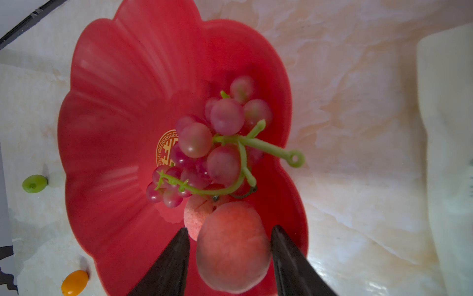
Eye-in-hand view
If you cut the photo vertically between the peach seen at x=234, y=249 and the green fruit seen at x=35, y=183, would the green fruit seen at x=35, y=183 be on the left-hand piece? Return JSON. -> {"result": "yes"}
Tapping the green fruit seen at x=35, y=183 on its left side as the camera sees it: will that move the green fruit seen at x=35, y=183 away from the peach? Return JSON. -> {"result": "no"}
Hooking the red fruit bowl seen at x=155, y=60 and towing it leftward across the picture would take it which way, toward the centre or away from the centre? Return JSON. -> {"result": "away from the centre"}
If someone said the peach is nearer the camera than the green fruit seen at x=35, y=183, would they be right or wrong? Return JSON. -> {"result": "right"}
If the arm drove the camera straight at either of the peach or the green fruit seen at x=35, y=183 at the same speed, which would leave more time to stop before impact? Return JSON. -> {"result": "the green fruit"}
